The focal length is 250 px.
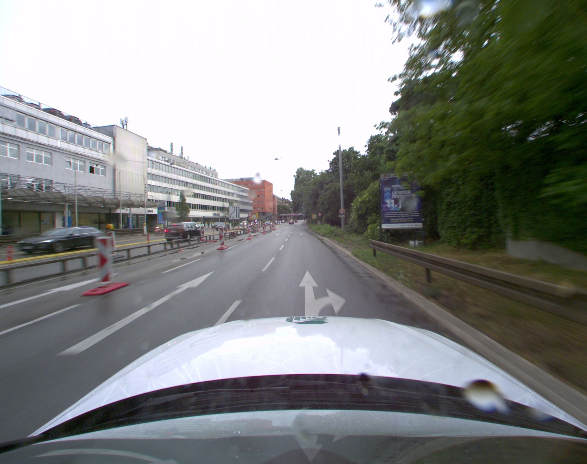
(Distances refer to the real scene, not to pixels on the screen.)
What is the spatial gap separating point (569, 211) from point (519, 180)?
1.36 metres

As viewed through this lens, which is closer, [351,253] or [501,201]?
[501,201]

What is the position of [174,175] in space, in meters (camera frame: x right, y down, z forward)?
(-35.48, -16.79, 76.18)

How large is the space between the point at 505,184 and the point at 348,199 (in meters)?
26.4

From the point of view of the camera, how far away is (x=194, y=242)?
20.3m

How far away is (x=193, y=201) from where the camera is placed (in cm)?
7905

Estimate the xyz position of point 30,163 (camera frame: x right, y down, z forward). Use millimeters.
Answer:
(-34067, -8797, 33764)

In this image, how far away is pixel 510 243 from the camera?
6.86 meters

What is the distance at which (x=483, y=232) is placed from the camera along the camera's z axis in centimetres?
894

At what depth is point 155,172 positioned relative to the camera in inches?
2714

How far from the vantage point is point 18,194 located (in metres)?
26.1

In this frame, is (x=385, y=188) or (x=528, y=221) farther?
(x=385, y=188)

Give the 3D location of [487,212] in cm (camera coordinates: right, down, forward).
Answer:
(707, -72, 885)

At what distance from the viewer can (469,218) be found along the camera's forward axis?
30.6 feet

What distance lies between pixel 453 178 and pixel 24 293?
1404 cm

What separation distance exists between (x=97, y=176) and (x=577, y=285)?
181ft

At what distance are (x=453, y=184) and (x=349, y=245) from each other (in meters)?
6.18

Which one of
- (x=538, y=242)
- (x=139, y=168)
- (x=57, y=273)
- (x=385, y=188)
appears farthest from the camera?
(x=139, y=168)

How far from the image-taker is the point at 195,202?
3147 inches

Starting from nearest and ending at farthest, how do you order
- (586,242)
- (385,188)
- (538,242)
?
(586,242)
(538,242)
(385,188)

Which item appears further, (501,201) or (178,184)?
(178,184)

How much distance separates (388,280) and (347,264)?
2.82 meters

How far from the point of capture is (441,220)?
36.0 feet
